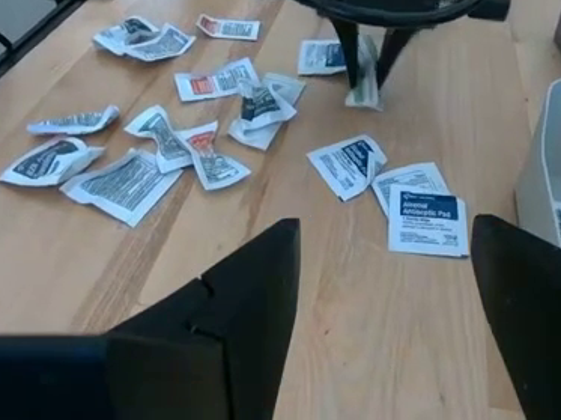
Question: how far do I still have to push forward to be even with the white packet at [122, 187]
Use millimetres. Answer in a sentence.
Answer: Measured along the approach axis, the fingertips are short of the white packet at [122, 187] by 182 mm.

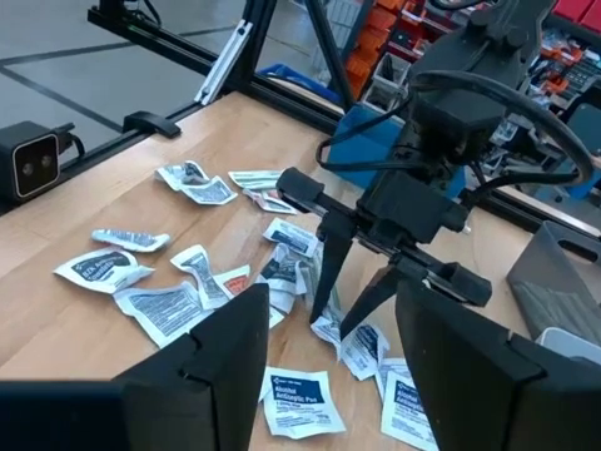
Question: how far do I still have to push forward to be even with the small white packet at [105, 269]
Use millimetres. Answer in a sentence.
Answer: Measured along the approach axis, the fingertips are short of the small white packet at [105, 269] by 160 mm.

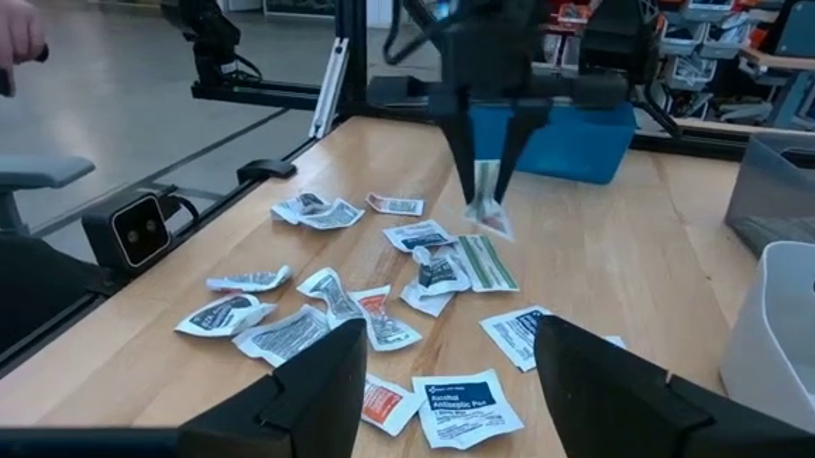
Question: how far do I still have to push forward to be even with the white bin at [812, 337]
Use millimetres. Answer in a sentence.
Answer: Measured along the approach axis, the fingertips are short of the white bin by 138 mm.

